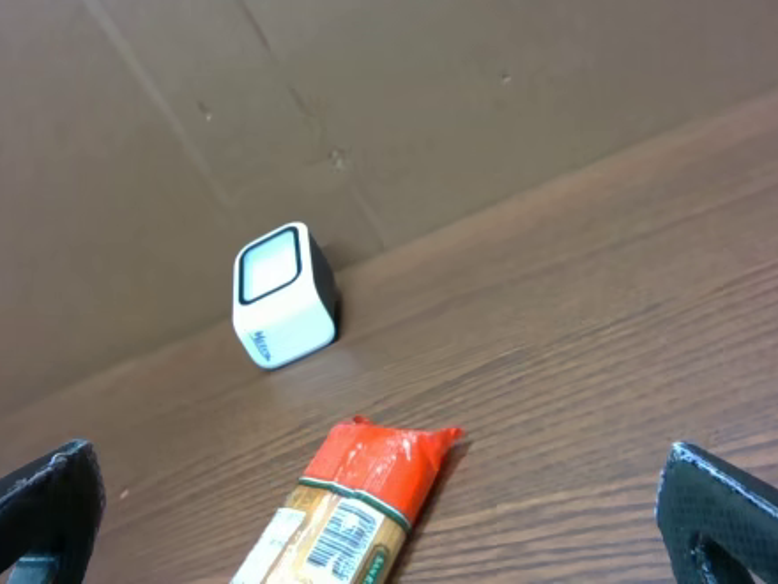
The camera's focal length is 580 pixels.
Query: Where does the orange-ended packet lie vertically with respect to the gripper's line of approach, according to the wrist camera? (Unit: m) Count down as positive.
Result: +0.179
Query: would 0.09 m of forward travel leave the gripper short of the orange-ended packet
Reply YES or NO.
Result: YES
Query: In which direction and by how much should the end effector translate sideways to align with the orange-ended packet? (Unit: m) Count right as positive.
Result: -0.023
